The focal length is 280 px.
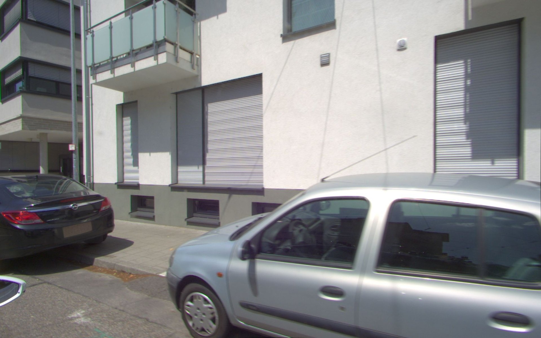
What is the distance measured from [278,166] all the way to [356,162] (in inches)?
63.5

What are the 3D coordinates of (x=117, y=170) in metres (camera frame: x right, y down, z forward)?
(-4.79, -0.10, 8.64)

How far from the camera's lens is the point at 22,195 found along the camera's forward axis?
445 centimetres

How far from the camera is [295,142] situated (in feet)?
18.2

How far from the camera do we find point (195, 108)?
23.6 ft

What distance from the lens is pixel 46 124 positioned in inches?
507

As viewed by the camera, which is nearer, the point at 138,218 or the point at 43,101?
the point at 138,218

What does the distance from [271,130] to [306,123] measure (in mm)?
805

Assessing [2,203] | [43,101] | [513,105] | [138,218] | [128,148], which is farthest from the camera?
[43,101]

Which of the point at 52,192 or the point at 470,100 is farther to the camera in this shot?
the point at 52,192

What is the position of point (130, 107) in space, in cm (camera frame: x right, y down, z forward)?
(-434, -198, 855)

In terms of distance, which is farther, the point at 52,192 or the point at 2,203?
the point at 52,192

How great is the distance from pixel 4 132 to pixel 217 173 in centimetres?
1425

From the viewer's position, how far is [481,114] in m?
4.22

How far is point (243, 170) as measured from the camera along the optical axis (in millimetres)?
6422

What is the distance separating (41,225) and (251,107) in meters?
4.33

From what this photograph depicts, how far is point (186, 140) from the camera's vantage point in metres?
7.37

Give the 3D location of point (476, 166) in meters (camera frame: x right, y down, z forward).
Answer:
(3.18, -0.12, 4.28)

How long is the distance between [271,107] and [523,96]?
405 centimetres

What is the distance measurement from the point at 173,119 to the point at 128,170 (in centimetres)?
256

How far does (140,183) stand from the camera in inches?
315

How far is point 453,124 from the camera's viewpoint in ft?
14.5

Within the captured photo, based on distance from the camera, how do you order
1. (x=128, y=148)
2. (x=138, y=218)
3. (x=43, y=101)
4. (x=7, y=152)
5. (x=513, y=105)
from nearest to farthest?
(x=513, y=105) → (x=138, y=218) → (x=128, y=148) → (x=43, y=101) → (x=7, y=152)
